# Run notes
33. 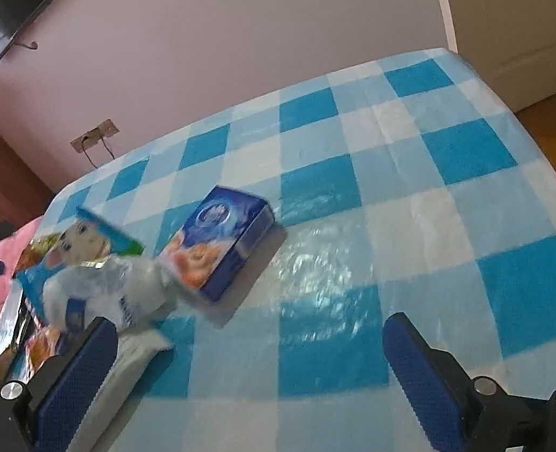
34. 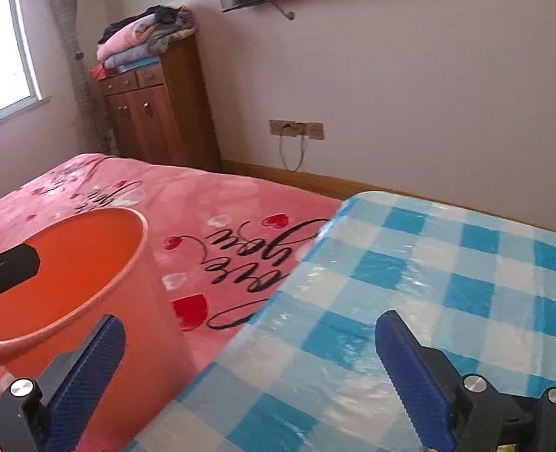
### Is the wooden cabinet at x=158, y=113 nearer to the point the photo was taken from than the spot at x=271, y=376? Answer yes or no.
No.

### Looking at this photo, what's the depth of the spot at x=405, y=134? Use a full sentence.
The spot at x=405, y=134 lies at roughly 55.5 in from the camera.

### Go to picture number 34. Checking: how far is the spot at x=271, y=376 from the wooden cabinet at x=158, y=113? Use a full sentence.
The wooden cabinet at x=158, y=113 lies at a distance from the spot at x=271, y=376 of about 78.7 in.

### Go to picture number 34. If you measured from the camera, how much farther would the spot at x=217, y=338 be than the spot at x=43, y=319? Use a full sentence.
The range offset of the spot at x=217, y=338 beyond the spot at x=43, y=319 is 5.9 in.

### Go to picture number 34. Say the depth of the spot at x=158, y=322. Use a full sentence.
Along the camera's viewing axis, the spot at x=158, y=322 is 10.7 in out.

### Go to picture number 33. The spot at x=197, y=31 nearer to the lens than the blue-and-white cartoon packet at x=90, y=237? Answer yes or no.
No.

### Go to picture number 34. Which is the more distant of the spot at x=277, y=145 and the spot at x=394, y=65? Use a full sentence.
Of the spot at x=277, y=145 and the spot at x=394, y=65, the one farther from the camera is the spot at x=277, y=145.

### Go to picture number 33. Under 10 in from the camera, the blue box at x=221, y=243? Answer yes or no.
Yes.

